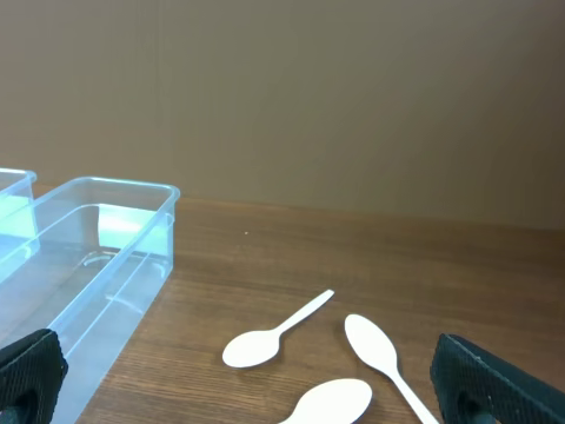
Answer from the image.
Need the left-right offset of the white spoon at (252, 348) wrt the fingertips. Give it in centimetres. 0.3 centimetres to the right, approximately.
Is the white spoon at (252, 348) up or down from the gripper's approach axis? Shift down.
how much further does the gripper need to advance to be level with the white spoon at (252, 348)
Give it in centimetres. Close to 18.6 centimetres.
